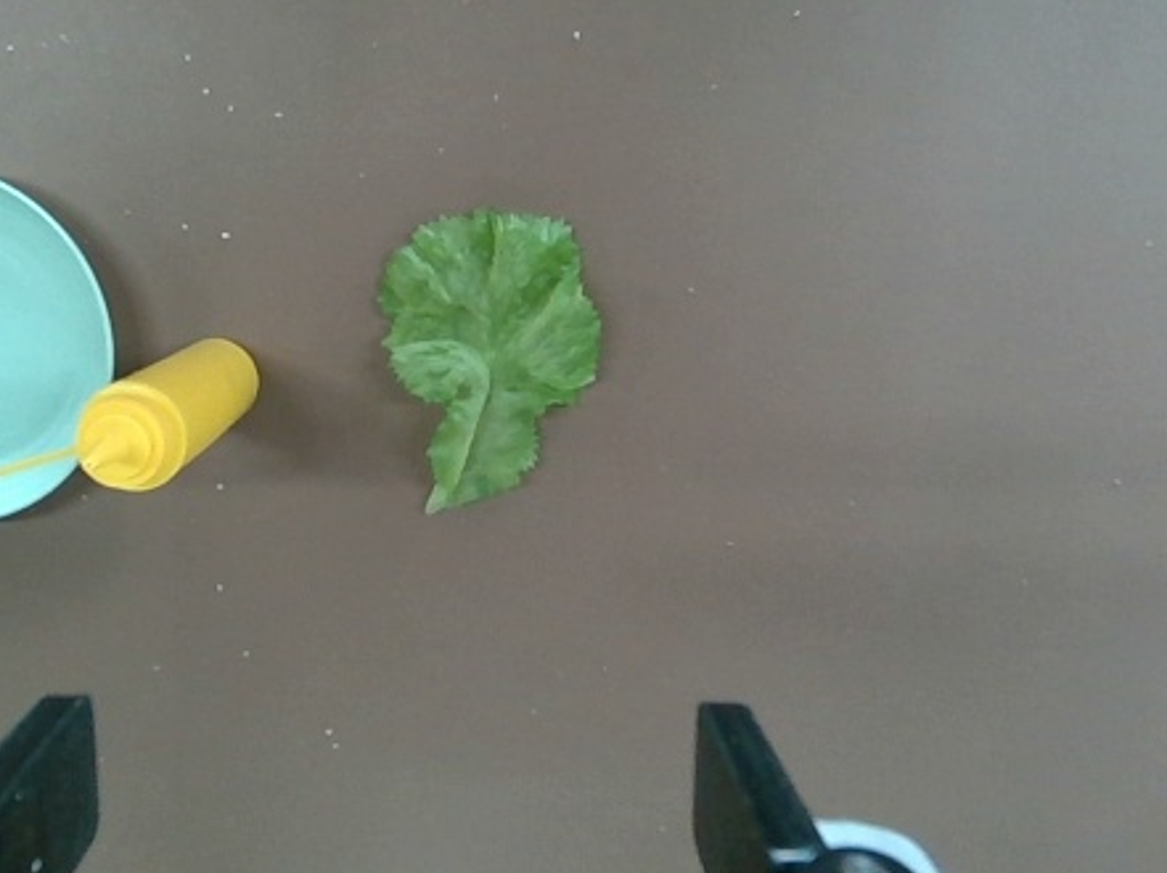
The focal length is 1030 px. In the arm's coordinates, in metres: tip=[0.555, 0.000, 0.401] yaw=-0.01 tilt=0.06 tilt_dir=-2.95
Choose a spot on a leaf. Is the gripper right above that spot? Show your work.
Leaf: pixel (493, 337)
Where the gripper would land: (487, 371)
Offset right in the image ≈ 0.004 m
Offset up in the image ≈ 0.018 m
Image right, in the arm's axes = (cos(yaw), sin(yaw)) = (cos(-0.01), sin(-0.01)) = (1.000, -0.010)
Image up, in the arm's axes = (-sin(yaw), cos(yaw)) = (0.010, 1.000)
Move = offset right × image right + offset up × image up = 0.004 × (1.000, -0.010) + 0.018 × (0.010, 1.000) = (0.004, 0.018) m
Goal = tip + move = (0.555, 0.000) + (0.004, 0.018) = (0.559, 0.018) m
Length of the move = √(0.004² + 0.018²) = 0.018 m
Lined up (within 0.02 m)? 0.018 < 0.02, so yes
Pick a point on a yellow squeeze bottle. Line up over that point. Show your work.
Yellow squeeze bottle: pixel (157, 416)
Where the gripper would land: (487, 371)
Offset right in the image ≈ -0.132 m
Offset up in the image ≈ 0.002 m
Image right, in the arm's axes = (cos(yaw), sin(yaw)) = (cos(-0.01), sin(-0.01)) = (1.000, -0.010)
Image up, in the arm's axes = (-sin(yaw), cos(yaw)) = (0.010, 1.000)
Move = offset right × image right + offset up × image up = -0.132 × (1.000, -0.010) + 0.002 × (0.010, 1.000) = (-0.132, 0.003) m
Goal = tip + move = (0.555, 0.000) + (-0.132, 0.003) = (0.423, 0.003) m
Length of the move = √((-0.132)² + 0.003²) = 0.132 m
Lined up before the move (within 0.02 m)? 0.132 ≥ 0.02, so no
